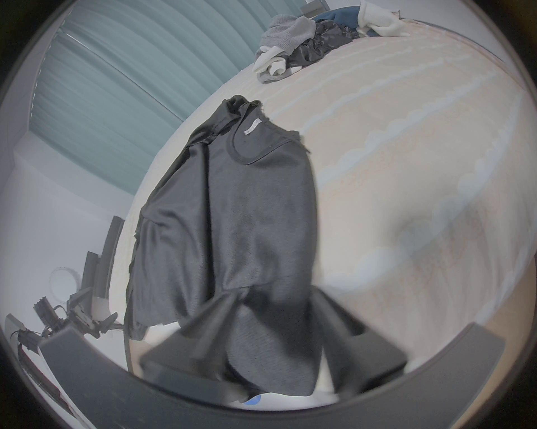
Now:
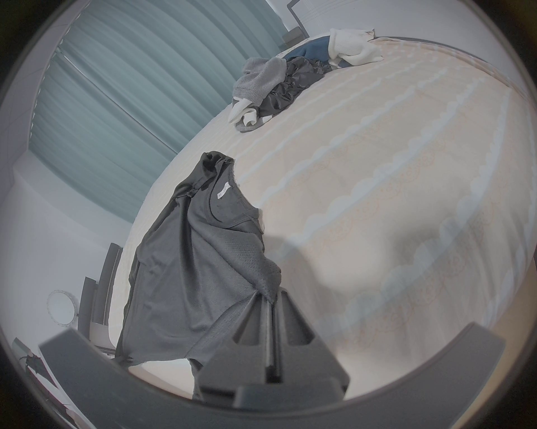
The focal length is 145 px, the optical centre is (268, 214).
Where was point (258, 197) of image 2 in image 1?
[299, 125]
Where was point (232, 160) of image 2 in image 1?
[259, 102]
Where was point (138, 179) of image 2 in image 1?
[142, 150]
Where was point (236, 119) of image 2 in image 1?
[262, 68]
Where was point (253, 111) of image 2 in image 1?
[282, 60]
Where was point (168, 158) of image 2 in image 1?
[174, 126]
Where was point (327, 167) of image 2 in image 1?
[376, 99]
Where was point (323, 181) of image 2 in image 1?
[376, 108]
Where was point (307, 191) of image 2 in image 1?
[360, 115]
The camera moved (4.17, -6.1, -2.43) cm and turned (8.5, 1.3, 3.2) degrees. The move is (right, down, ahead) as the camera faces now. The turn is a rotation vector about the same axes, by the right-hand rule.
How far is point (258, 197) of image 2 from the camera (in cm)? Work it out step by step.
Match in image 1: (299, 125)
Lens distortion: too large to triangulate
Depth: about 19.0 cm
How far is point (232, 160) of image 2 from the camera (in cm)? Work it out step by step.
Match in image 1: (259, 102)
Lens distortion: too large to triangulate
Depth: about 28.2 cm
